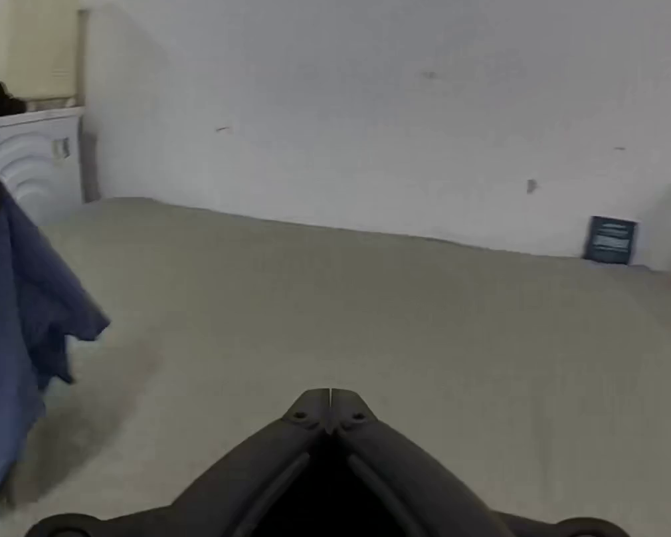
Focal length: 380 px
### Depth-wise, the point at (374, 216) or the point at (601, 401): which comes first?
The point at (601, 401).

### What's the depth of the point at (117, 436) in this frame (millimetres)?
Roughly 353 mm.

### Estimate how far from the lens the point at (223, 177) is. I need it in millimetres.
Roughly 1208 mm.

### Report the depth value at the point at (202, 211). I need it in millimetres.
Roughly 1197 mm.

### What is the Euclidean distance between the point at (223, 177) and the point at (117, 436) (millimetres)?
Roughly 998 mm.

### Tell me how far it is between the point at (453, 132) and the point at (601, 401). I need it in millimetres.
Roughly 802 mm.

